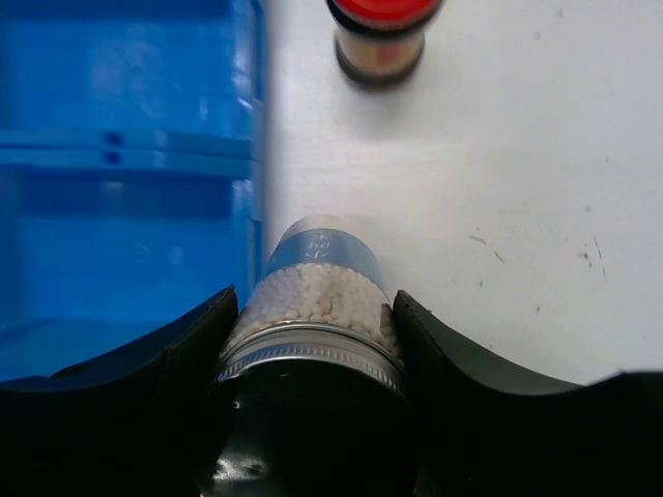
Find the distance between the surface at <248, 68> and the camera.
(A) 273 mm
(B) 190 mm
A
the depth at the surface at <169, 25>?
(A) 153 mm
(B) 685 mm
(C) 72 mm
(D) 324 mm
D
How long would a straight line from the surface at <248, 68> to the surface at <0, 279> be?
(A) 518 mm
(B) 274 mm
B
From the surface at <320, 150>, how far is the surface at <70, 291>?
(A) 136 mm
(B) 254 mm
(C) 474 mm
(D) 73 mm
B
Compute the depth of the surface at <0, 279> in camera coordinates.
(A) 72 mm
(B) 337 mm
(C) 728 mm
(D) 156 mm
B
How far is the surface at <451, 177> from the surface at <169, 25>?
(A) 129 mm
(B) 65 mm
(C) 258 mm
C
